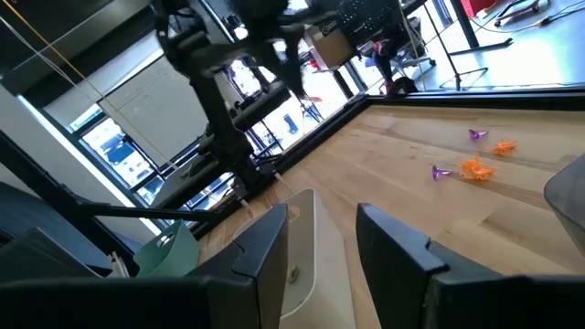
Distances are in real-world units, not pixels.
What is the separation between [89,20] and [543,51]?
433.1cm

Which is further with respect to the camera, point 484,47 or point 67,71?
point 67,71

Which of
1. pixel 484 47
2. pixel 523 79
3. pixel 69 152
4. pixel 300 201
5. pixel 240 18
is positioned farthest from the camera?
pixel 69 152

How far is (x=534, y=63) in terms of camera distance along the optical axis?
84.04 inches

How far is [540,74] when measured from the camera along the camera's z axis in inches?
77.69

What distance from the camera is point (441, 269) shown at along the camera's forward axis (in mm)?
61

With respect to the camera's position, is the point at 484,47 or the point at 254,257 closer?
the point at 254,257

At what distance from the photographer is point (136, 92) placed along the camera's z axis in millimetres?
3228

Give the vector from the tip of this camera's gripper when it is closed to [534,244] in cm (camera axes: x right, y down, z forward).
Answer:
(18.4, 4.7, 13.3)

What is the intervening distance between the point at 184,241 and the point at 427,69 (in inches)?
138.24

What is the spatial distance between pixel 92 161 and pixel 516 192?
4.049 meters

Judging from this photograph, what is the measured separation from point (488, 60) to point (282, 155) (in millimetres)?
2671

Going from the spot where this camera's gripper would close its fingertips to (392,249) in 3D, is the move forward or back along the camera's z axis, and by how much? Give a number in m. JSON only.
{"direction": "back", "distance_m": 0.035}

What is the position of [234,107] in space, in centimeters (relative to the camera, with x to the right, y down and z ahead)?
(-27.8, -25.1, 129.3)

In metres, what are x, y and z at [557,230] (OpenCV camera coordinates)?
(0.211, 0.054, 0.239)

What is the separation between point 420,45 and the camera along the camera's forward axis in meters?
3.086

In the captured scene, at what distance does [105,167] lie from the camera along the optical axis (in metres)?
3.474

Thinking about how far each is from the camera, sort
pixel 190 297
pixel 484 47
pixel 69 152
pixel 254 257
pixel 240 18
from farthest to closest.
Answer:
pixel 69 152 > pixel 484 47 > pixel 240 18 > pixel 254 257 > pixel 190 297

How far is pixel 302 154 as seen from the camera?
30.68 inches

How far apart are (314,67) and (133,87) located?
199.9 cm

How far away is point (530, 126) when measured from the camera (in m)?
0.355

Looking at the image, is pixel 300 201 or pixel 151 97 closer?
pixel 300 201

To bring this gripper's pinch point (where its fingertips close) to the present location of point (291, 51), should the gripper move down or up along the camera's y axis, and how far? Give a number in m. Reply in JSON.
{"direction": "up", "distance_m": 0.147}

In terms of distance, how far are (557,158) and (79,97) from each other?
421.4cm

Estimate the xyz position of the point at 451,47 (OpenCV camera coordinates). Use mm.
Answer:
(1738, -1330, 3343)

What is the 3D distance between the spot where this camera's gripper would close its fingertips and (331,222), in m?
0.278

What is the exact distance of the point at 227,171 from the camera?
72.9 centimetres
